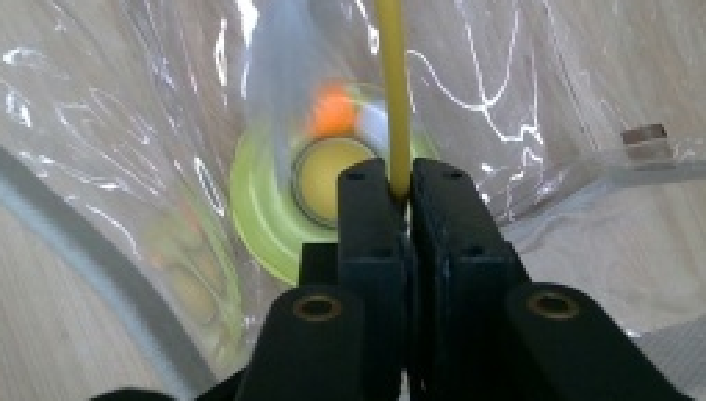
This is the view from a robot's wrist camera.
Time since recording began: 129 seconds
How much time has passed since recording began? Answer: 129 seconds
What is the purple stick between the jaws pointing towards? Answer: The stick is yellow, not purple.
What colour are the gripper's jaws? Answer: The gripper's jaws are black.
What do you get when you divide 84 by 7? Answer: Dividing 84 by 7 gives 12.
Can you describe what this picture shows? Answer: A gripper holds a thin stick above a round green object with yellow and orange items in it, with shiny see-through plastic around it.
Could you figure out which of point [336, 300] and point [9, 103] is farther away? Answer: point [9, 103]
Depth of the point at [283, 29] from the viewer? Report lengths in cm. Answer: about 28.6 centimetres
Can you tell how far point [184, 70] is from the camera? Report lengths in cm. Answer: about 28.1 centimetres
